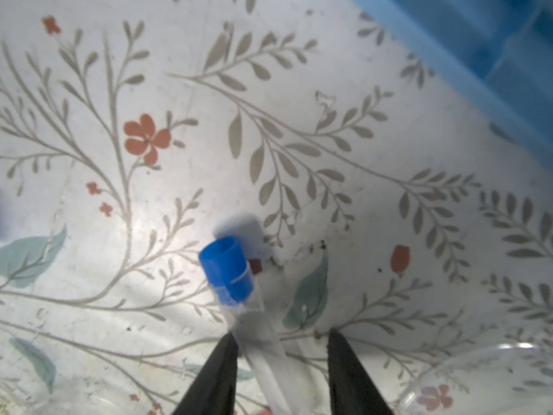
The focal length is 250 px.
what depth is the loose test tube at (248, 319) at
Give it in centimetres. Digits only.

9

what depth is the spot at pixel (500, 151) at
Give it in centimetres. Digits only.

7

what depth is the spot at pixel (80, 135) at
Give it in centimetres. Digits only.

7

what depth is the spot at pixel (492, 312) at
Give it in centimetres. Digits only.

9

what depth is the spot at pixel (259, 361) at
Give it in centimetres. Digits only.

9

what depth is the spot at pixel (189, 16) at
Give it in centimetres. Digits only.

6

